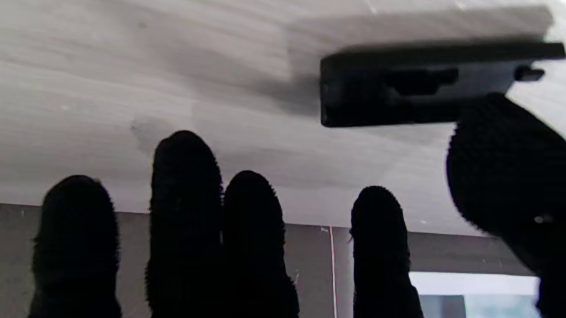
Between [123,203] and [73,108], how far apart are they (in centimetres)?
17.2

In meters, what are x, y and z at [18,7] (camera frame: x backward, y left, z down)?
(-0.085, 0.057, -0.033)

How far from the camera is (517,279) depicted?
572mm

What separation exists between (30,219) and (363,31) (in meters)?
0.314

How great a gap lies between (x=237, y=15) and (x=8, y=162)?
0.542ft

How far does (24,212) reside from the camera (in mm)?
305

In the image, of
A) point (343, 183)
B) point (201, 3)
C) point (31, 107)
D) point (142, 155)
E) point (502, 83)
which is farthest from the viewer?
point (343, 183)

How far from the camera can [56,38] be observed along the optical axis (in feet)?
0.314

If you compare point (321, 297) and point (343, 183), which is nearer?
point (343, 183)

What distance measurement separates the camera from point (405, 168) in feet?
0.689

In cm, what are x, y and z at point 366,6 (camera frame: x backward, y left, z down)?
(-8.5, -1.8, -3.3)

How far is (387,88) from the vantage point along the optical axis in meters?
0.111

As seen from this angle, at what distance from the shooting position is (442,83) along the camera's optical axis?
0.353 ft

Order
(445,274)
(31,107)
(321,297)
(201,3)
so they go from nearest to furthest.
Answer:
(201,3), (31,107), (321,297), (445,274)

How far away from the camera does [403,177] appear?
0.227 meters

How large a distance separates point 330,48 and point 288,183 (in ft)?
0.478

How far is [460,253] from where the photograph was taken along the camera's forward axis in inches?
20.66

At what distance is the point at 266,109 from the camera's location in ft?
0.443

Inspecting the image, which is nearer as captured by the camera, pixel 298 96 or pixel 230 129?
pixel 298 96

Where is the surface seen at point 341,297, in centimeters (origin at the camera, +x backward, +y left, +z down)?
(-42.7, -6.5, 15.4)

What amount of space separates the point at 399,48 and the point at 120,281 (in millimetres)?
309

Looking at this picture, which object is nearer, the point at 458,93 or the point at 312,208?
the point at 458,93

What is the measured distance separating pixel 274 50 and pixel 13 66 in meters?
0.072
